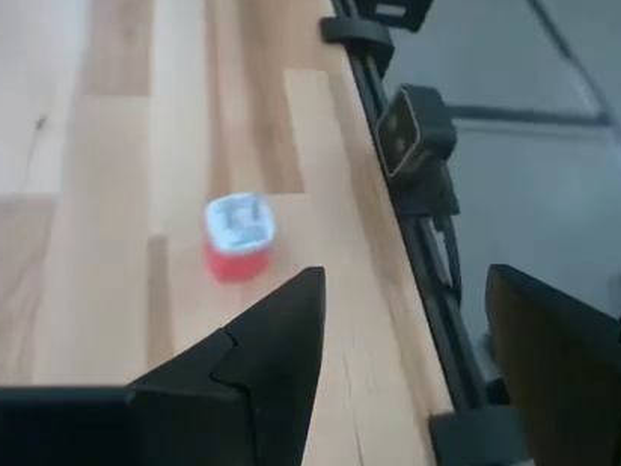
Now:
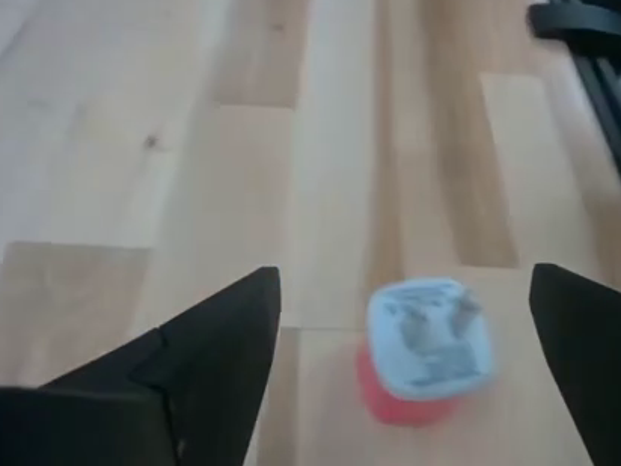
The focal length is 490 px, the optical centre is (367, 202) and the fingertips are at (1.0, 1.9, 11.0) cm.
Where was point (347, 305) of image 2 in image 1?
[195, 219]
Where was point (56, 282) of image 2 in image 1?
out of view
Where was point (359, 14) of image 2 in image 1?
[192, 24]
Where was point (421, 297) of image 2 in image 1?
[235, 202]
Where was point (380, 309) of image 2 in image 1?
[211, 212]
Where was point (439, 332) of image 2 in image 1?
[246, 219]
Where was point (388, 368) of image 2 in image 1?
[218, 241]
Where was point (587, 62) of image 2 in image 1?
[358, 59]
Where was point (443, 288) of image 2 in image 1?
[248, 197]
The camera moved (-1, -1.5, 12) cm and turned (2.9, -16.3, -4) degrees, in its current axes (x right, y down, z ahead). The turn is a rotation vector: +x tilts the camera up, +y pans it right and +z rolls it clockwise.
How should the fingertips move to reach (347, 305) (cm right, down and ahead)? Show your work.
In image 1: (195, 219)
Lens distortion: small
Corrected for the turn = (195, 219) rotated by (-2.9, 16.3, 4) degrees = (339, 236)
Parallax in y = 236 - 305 = -69 px
Pixels from centre = 236 - 202 = 34 px
Depth = (focal length * move down - pixels from centre * move ahead) / parallax = (490 * (-1.5) - 34 * 12) / (-69) = (-735 - 408) / (-69) = -1143 / (-69) = 16.6 cm
Right of the camera = (x - centre x) * depth / focal length = (347 - 367) * 16.6 / 490 = -0.7 cm
Down from the camera = (y - centre y) * depth / focal length = (305 - 202) * 16.6 / 490 = 3.5 cm
Offset = (right, down, depth) - fingertips = (-0.7, 3.5, 16.6) - (1.0, 1.9, 11.0) = (-1.7, 1.6, 5.6) cm
Would the fingertips close on that exact spot? no
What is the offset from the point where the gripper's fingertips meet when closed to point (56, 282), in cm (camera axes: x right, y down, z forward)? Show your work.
In image 1: out of view, so can't triangulate
Estimated depth: about 16.4 cm
Right of the camera: about -10.6 cm
Down from the camera: about 2.7 cm
Offset = (right, down, depth) - fingertips = (-10.6, 2.7, 16.4) - (1.0, 1.9, 11.0) = (-11.6, 0.8, 5.4) cm
Would the fingertips close on that exact spot? no
